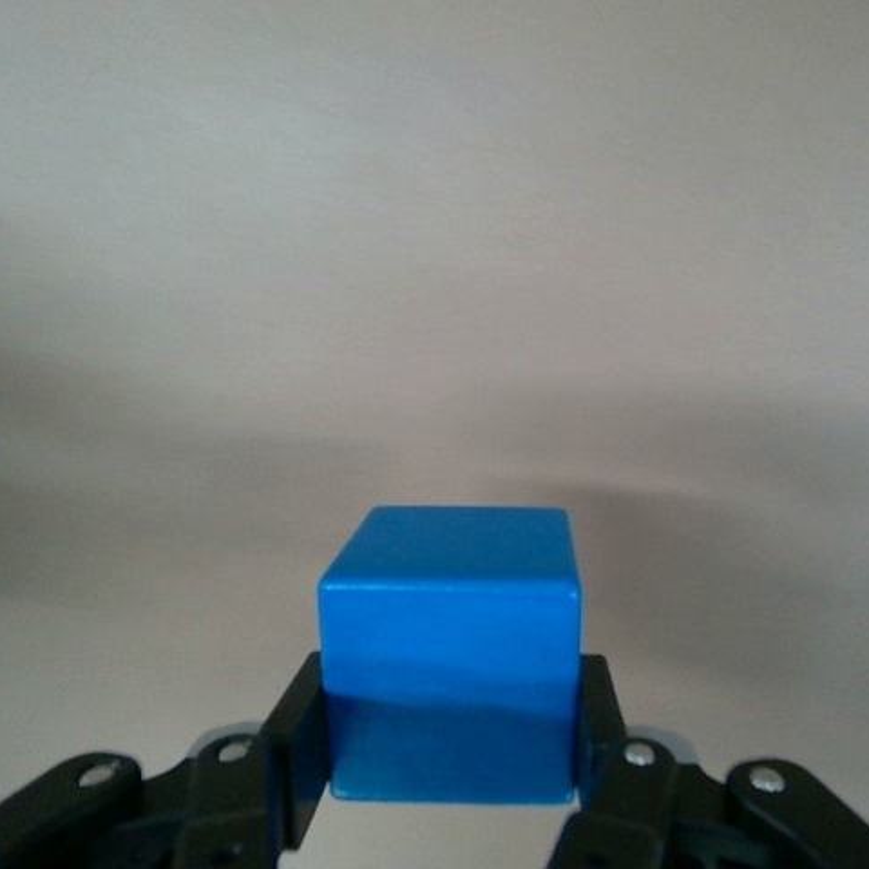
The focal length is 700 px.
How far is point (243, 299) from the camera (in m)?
0.28
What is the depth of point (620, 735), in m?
0.12
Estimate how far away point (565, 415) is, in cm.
28.7
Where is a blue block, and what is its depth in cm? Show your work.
Location: (449, 605)
Opposite edges: (323, 655), (578, 655)
Size in pixels = 578 − 323 = 255 px
Actual size ≈ 4.9 cm
Distance from the camera = focal length × actual size ÷ size in pixels = 700 × 4.9 ÷ 255 = 13.5 cm
